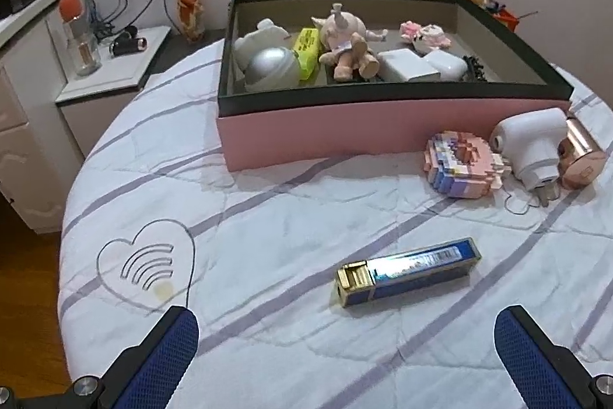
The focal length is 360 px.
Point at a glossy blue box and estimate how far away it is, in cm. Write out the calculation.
Location: (407, 272)
Endpoints: (403, 252), (413, 290)
Span in pixels = √((413 − 403)² + (290 − 252)²) = 39 px
Actual span ≈ 2.1 cm
Depth = focal length × actual span / span in pixels = 360 × 2.1 / 39 = 19.4 cm
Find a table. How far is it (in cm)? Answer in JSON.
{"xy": [294, 405], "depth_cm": 14.7}
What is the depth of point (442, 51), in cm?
33.3
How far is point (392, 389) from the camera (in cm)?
15.5
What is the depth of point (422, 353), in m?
0.168
